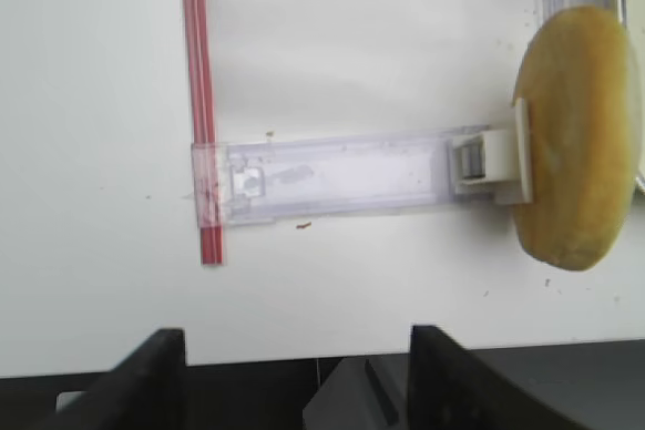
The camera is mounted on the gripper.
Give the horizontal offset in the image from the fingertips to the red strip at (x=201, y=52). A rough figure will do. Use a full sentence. Taken left-right from the claw, the red strip at (x=201, y=52) is located 4 cm to the left.
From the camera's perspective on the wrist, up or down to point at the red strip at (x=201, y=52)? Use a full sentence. Per the wrist feed, pointing the jaws at the red strip at (x=201, y=52) needs a move up.
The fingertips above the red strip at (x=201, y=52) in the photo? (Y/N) N.
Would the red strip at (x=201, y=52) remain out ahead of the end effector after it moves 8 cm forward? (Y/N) Y
